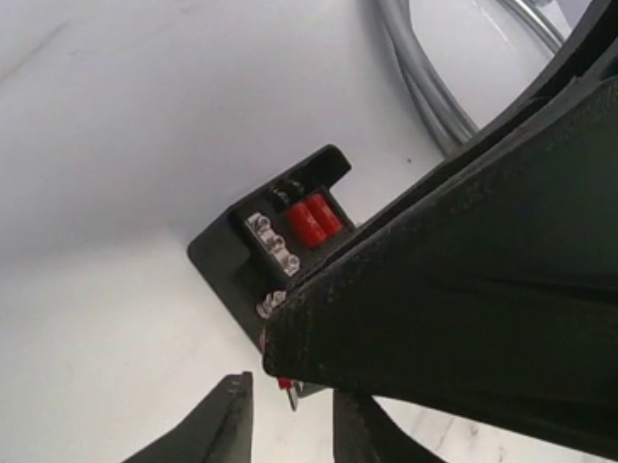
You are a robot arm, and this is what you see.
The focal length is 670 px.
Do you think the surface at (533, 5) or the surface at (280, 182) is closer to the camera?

the surface at (280, 182)

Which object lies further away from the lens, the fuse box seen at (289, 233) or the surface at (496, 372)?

the fuse box seen at (289, 233)

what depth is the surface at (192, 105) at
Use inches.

12.7 inches

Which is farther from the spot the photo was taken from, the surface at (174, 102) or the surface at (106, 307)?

the surface at (174, 102)

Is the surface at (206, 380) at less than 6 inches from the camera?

nope

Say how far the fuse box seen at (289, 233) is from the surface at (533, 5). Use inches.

16.7 inches

